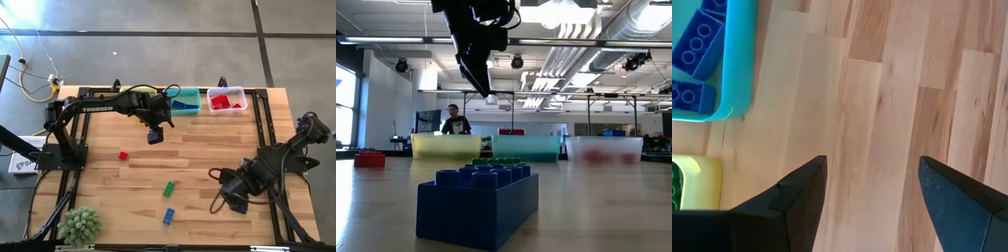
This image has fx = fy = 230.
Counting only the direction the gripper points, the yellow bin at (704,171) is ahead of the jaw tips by 9 cm.
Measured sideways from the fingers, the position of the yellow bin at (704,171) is 15 cm to the left.
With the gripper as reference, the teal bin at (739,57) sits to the left.
